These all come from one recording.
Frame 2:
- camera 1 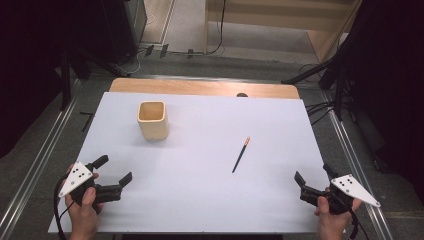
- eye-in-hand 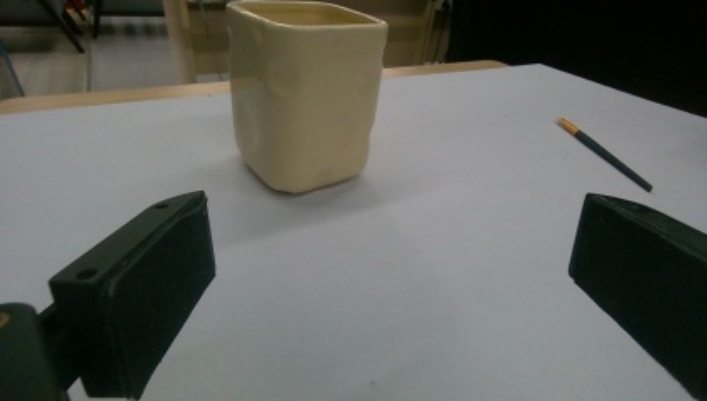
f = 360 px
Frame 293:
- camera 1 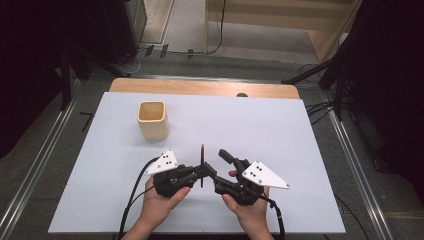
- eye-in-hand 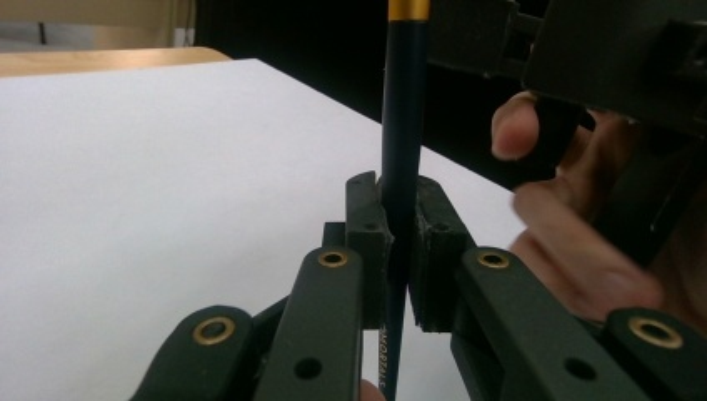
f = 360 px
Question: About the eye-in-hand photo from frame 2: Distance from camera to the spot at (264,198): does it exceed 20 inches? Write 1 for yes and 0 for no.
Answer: 0

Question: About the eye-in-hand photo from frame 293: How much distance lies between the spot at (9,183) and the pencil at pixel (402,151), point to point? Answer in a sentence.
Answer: A straight line from the spot at (9,183) to the pencil at pixel (402,151) would be 10.7 inches long.

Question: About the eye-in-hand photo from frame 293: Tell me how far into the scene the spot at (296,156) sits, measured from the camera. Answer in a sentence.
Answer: The estimated depth of the spot at (296,156) from the camera is 14.6 inches.

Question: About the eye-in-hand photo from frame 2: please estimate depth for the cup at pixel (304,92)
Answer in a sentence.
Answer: Relative to the camera, the cup at pixel (304,92) sits at a depth of 8.1 inches.

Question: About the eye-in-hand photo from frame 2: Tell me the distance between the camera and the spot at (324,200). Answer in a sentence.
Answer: The spot at (324,200) lies at roughly 10.1 inches from the camera.

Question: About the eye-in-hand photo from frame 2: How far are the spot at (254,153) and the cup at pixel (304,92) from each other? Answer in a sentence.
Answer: A string stretched from the spot at (254,153) to the cup at pixel (304,92) would measure 2.6 inches.

